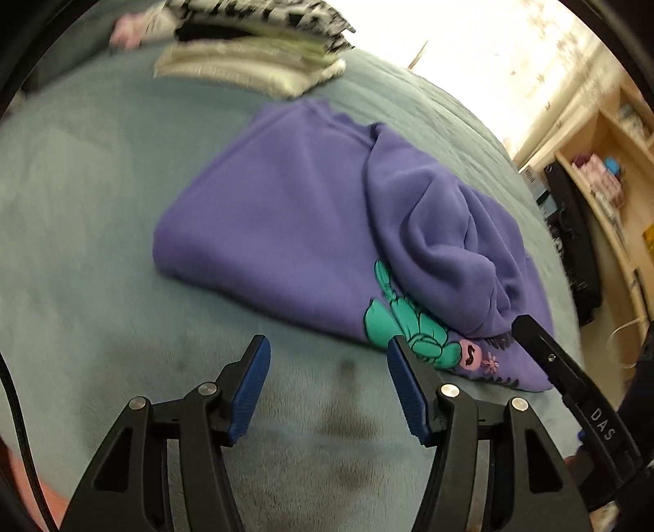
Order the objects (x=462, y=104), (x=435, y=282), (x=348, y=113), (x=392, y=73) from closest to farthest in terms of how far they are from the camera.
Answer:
(x=435, y=282) < (x=348, y=113) < (x=392, y=73) < (x=462, y=104)

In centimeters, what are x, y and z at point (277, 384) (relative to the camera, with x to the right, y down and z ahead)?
(-2.6, 5.7, 12.5)

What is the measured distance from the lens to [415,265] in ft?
0.554

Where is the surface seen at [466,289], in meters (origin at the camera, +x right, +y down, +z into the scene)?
(0.100, 0.008, 0.159)

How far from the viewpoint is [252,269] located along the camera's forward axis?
13.2 centimetres

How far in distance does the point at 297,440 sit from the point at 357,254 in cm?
12.3

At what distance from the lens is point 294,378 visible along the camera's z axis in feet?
0.426

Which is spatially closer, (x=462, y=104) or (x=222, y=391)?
(x=222, y=391)

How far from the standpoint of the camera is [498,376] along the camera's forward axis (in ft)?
0.584

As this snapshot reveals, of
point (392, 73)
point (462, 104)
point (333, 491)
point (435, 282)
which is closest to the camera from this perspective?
point (333, 491)

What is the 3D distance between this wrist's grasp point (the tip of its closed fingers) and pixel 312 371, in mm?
20

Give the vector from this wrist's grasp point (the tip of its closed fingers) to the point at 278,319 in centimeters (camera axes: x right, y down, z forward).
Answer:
(-2.8, -1.0, 1.3)

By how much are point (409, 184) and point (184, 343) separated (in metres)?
0.194

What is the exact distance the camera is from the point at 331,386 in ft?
0.443

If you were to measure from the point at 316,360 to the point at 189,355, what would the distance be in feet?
0.234

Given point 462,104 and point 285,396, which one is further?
point 462,104

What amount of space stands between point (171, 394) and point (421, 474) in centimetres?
16.8

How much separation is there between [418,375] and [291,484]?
94 mm

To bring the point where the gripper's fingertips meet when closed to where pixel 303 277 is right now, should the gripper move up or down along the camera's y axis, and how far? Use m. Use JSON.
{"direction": "up", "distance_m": 0.035}

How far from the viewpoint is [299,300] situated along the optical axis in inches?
5.43

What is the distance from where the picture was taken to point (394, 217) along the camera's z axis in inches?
7.21

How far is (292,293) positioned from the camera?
13.7cm

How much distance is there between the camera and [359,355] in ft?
0.502

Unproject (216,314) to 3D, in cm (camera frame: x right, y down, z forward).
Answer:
(-6.1, 2.0, 13.0)

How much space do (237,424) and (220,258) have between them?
8.8cm

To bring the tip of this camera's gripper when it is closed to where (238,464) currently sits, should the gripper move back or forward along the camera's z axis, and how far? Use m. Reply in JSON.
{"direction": "back", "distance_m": 0.033}
